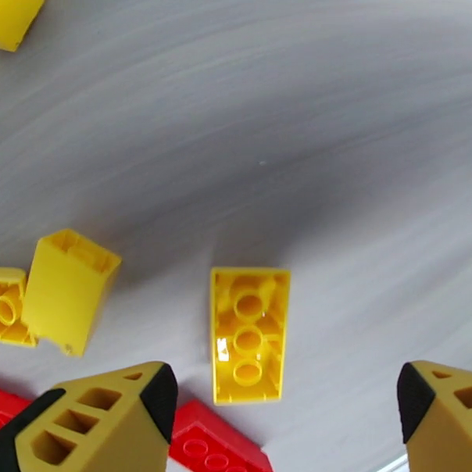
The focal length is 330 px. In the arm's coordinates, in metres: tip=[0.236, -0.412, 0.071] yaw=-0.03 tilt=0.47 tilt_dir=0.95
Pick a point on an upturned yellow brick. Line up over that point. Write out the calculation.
Upturned yellow brick: pixel (249, 334)
Where the gripper would land: (254, 340)
Error right in the image ≈ -0.002 m
Error up in the image ≈ 0.002 m
Image right, in the arm's axes = (cos(yaw), sin(yaw)) = (cos(-0.03), sin(-0.03)) = (1.000, -0.030)
Image up, in the arm's axes = (-sin(yaw), cos(yaw)) = (0.030, 1.000)
Move = error right · image right + error up · image up = -0.002 · (1.000, -0.030) + 0.002 · (0.030, 1.000) = (-0.002, 0.002) m
New position = tip + move = (0.236, -0.412) + (-0.002, 0.002) = (0.234, -0.410) m
Distance to move = √((-0.002)² + 0.002²) = 0.003 m
Lined up already (within 0.02 m)? 0.003 < 0.02, so yes
